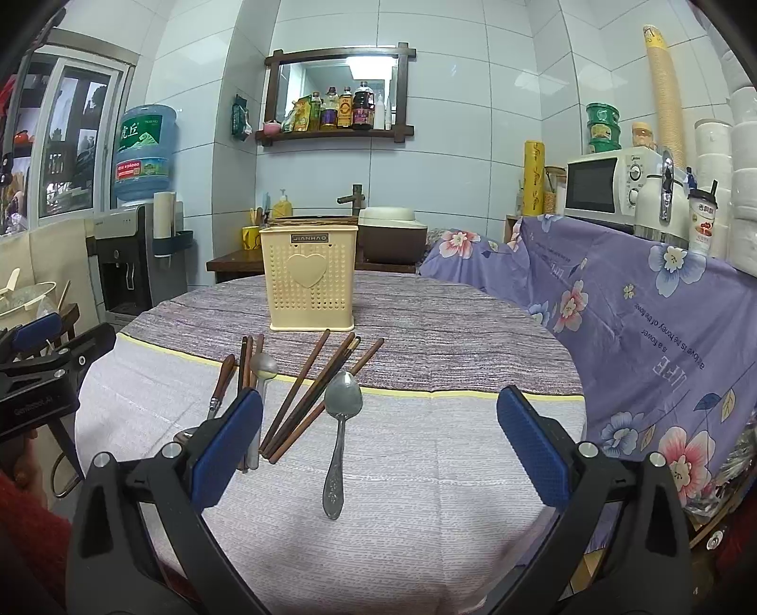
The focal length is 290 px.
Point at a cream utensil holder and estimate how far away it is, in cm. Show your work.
Pixel: (308, 261)
Opposite edges: (265, 277), (353, 277)
Size in the image = 353 - 265 = 88 px
Physical size ≈ 13.2 cm
Depth = focal length * physical size / size in the image = 290 * 13.2 / 88 = 43.5 cm
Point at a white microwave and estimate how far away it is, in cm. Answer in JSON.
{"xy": [605, 182], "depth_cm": 67.0}
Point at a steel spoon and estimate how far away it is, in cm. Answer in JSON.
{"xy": [343, 398], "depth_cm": 26.9}
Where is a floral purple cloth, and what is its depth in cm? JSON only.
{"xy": [576, 287], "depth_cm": 69.3}
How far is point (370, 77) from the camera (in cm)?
114.3
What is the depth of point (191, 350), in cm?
35.8
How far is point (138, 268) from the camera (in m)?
0.783
